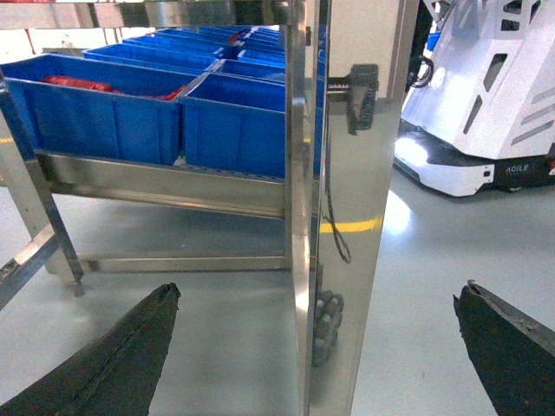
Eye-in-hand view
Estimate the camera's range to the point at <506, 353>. 0.079 m
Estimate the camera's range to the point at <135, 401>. 0.081 m
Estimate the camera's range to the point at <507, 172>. 1.338 m
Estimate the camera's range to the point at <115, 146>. 0.856 m
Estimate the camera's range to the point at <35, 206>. 0.756 m
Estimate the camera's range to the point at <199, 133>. 0.844 m
